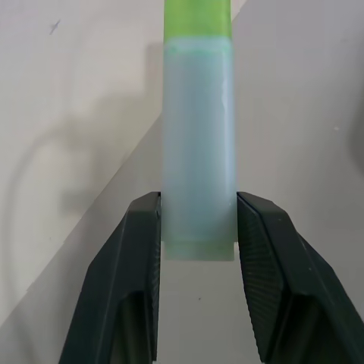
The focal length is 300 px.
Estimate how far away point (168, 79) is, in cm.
10.0
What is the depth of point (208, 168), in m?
0.093
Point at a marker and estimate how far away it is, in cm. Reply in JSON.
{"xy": [197, 144], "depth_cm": 9.4}
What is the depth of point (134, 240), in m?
0.070
